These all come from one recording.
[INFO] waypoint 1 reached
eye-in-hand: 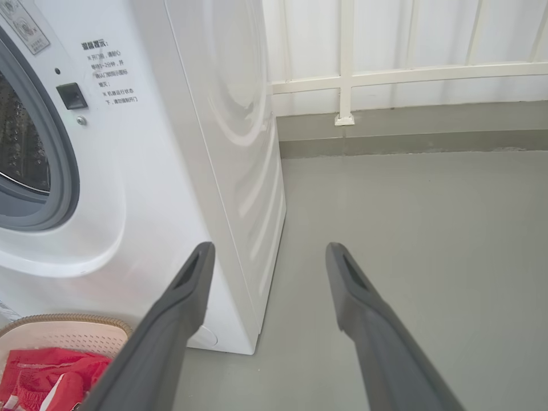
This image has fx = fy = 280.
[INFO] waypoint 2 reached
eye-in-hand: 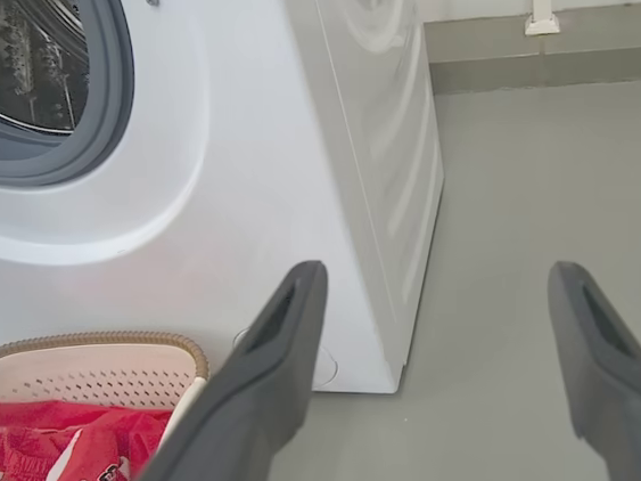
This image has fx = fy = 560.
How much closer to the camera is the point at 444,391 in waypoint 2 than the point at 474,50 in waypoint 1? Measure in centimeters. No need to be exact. 26 cm
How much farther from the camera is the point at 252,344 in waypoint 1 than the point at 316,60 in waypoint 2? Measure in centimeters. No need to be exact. 7 cm
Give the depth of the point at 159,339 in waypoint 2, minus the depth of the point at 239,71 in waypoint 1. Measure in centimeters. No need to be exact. 19 cm
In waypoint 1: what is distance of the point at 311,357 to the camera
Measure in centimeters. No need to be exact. ~46 cm
